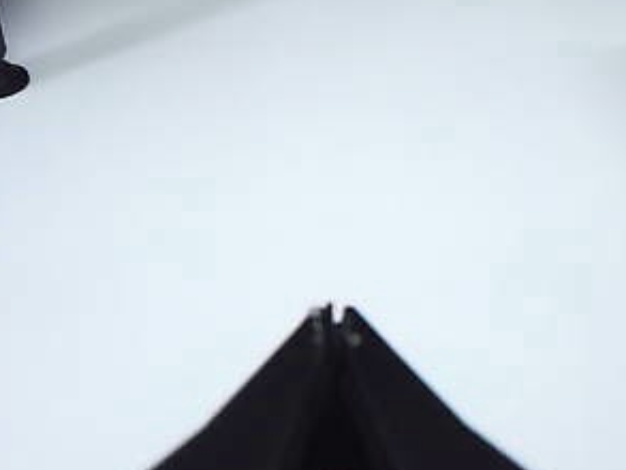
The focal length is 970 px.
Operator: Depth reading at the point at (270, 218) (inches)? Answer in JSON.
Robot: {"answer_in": 13.0}
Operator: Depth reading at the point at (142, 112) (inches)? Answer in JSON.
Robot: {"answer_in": 15.4}
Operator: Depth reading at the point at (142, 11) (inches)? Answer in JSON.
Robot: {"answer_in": 18.3}
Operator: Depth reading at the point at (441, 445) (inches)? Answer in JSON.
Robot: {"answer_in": 3.7}
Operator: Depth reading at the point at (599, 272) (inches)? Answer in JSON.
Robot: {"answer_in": 11.9}
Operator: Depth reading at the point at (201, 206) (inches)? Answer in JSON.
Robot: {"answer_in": 13.3}
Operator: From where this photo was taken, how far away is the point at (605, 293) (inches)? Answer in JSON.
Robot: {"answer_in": 11.6}
